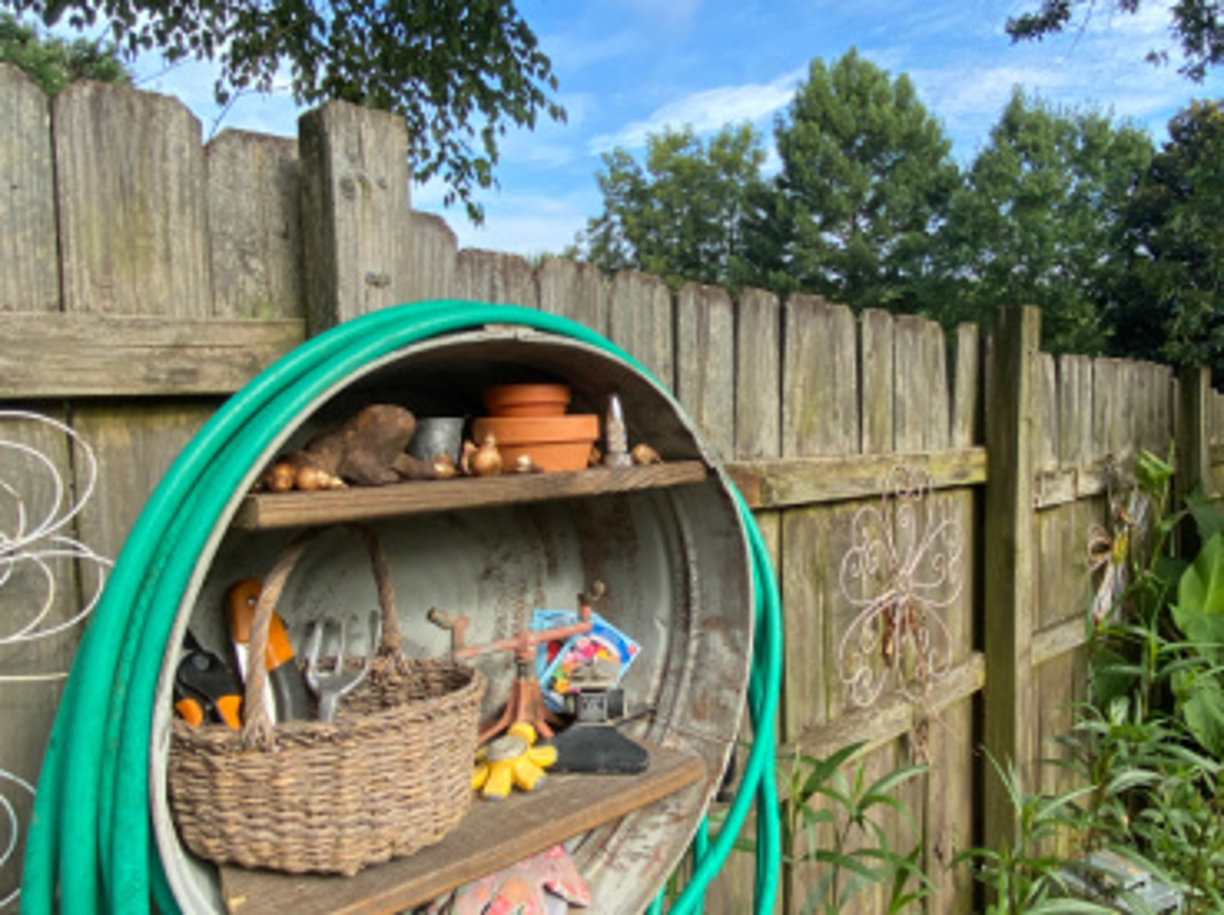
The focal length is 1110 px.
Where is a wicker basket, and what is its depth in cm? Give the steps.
Position in the image: (330, 764)
Edge pixels: (180, 830), (479, 687)
Size in the image = √((479 − 180)² + (830 − 687)²) = 331 px
True size ≈ 22.9 cm
Depth = focal length × true size / size in the image = 1110 × 22.9 / 331 = 76.8 cm
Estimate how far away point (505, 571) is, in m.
1.123
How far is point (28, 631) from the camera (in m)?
0.837
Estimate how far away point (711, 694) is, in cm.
107.7
